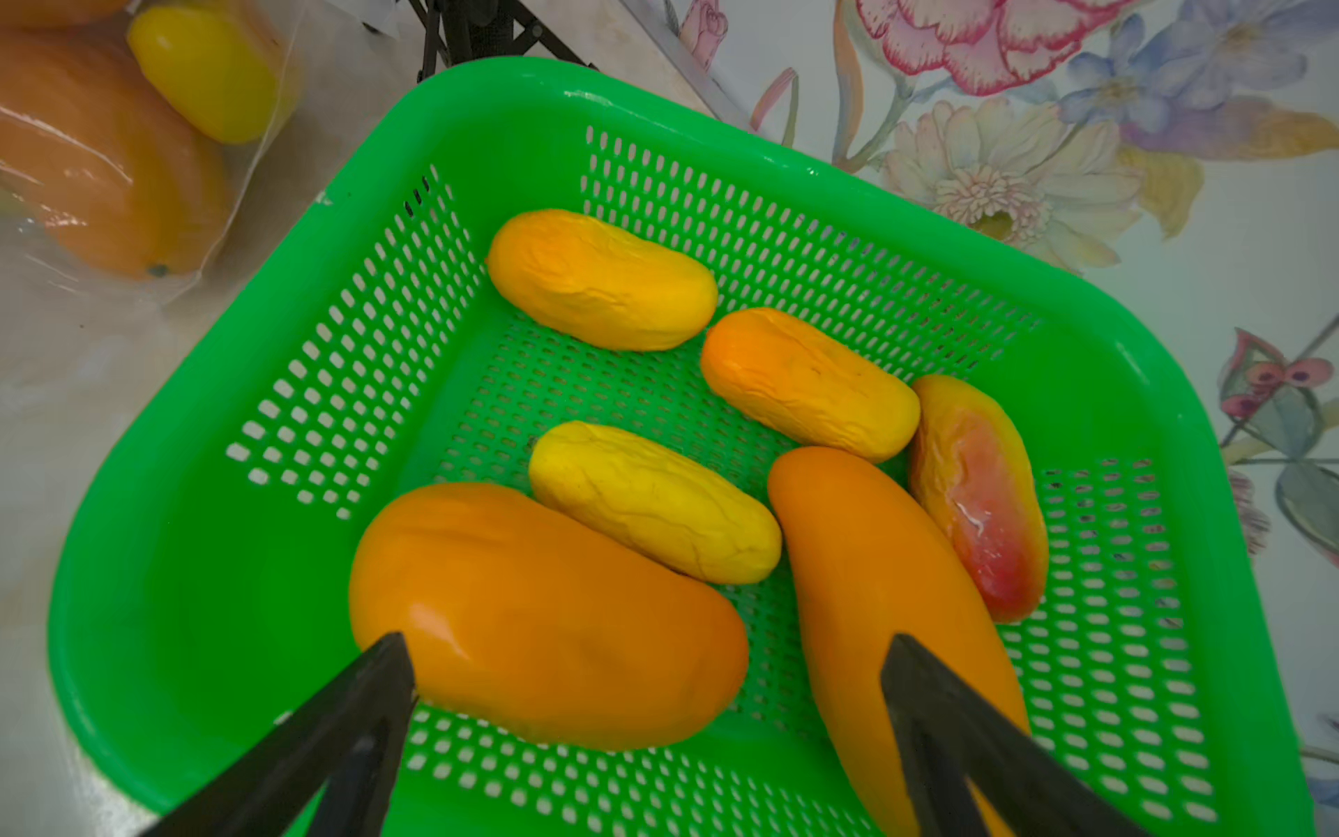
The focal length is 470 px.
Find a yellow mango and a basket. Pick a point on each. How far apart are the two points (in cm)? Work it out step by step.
Yellow mango: at (621, 483), depth: about 19.1 cm
Basket: at (369, 379), depth: about 18.7 cm
Difference in the image plane: about 10.7 cm
Depth difference = 19.1 - 18.7 = 0.4 cm
Distance = sqrt(difference in the image plane^2 + depth difference^2) = sqrt(10.7^2 + 0.4^2) = 10.7 cm
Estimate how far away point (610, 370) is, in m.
0.256
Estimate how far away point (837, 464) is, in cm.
21.9
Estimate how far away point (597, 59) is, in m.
0.368
